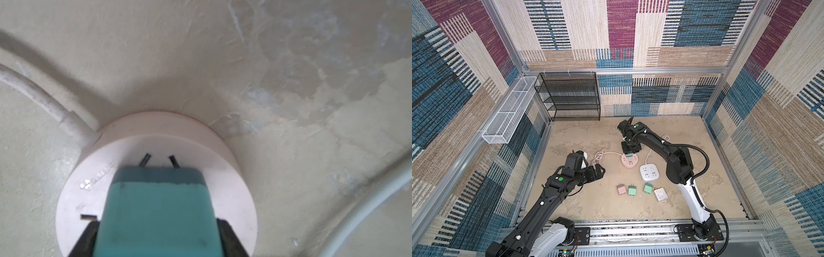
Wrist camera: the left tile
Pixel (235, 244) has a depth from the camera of 0.088 m.
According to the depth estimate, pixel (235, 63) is 0.133 m from the camera.
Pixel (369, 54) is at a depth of 0.141 m.
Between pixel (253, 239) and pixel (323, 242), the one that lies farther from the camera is pixel (323, 242).
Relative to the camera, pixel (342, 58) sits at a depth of 0.140 m.
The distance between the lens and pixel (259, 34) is 0.129 m.
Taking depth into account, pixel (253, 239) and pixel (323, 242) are 0.067 m apart.
